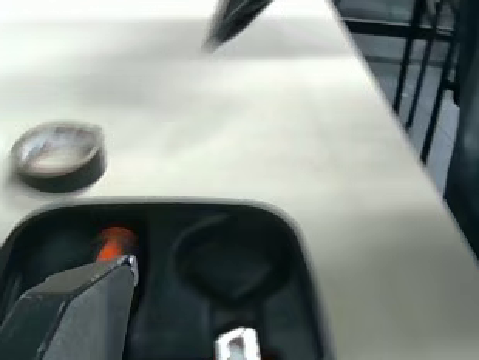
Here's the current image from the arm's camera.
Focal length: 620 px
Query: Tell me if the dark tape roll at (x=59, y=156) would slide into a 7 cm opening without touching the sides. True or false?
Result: True.
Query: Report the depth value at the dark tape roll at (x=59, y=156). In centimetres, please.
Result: 36.1 cm.
